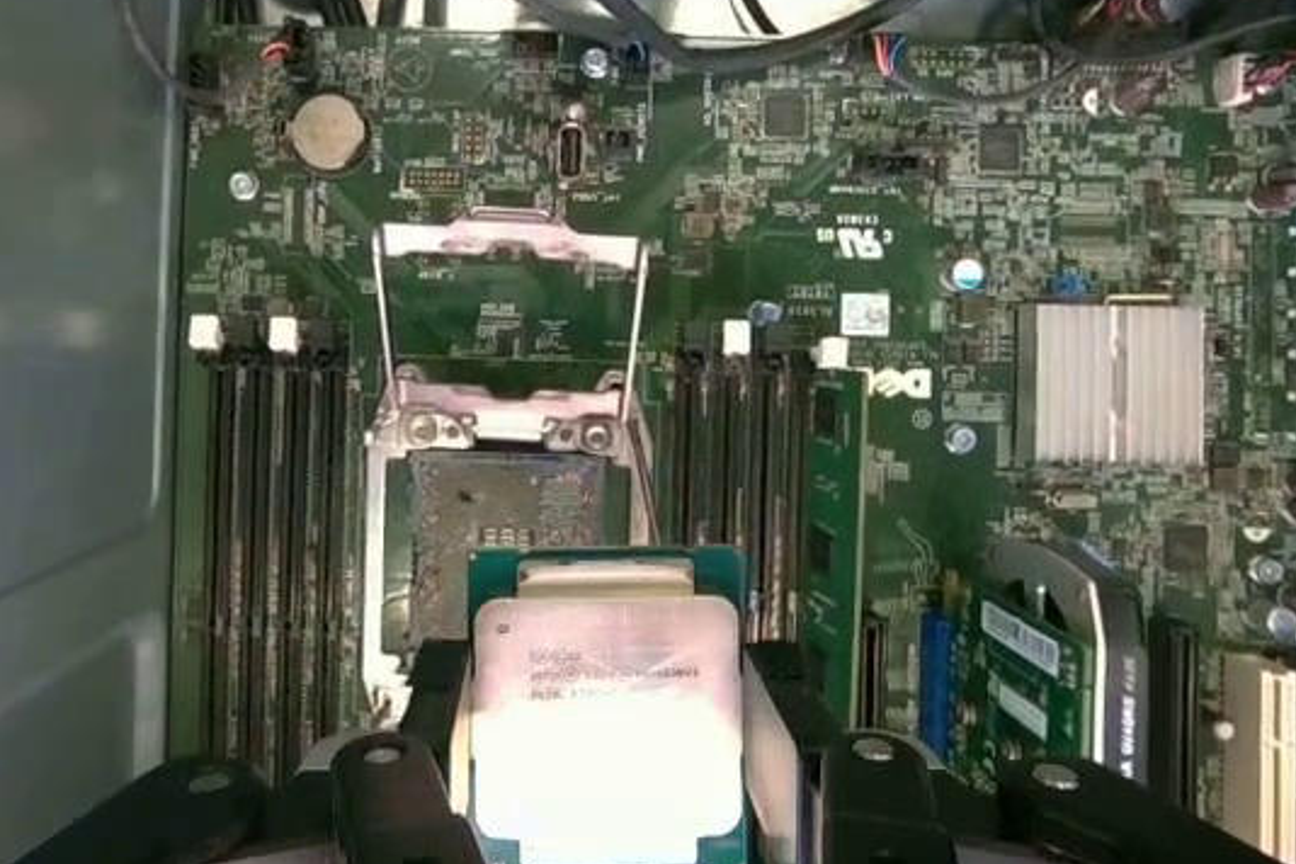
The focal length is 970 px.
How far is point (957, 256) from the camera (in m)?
0.257
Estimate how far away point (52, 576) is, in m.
0.203
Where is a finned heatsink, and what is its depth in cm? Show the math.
Position in the image: (1110, 384)
Opposite edges: (1035, 385), (1204, 385)
Apparent size = 1204 − 1035 = 169 px
Actual size ≈ 4.3 cm
Depth = focal length × actual size / apparent size = 970 × 4.3 / 169 = 24.7 cm
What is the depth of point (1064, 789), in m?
0.102
